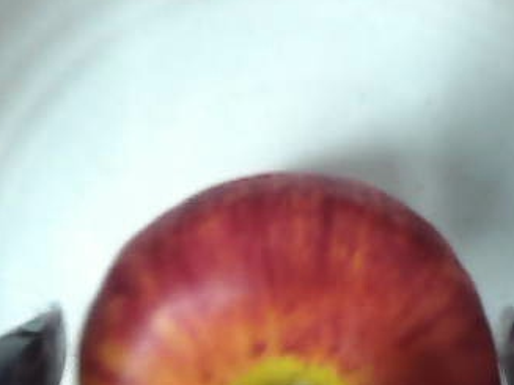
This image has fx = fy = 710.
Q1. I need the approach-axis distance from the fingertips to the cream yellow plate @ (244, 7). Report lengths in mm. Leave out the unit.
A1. 40

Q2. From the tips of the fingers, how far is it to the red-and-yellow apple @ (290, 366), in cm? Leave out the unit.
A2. 3.7

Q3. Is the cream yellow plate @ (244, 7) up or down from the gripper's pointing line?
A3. up

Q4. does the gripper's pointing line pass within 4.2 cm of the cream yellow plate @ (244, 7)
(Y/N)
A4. N

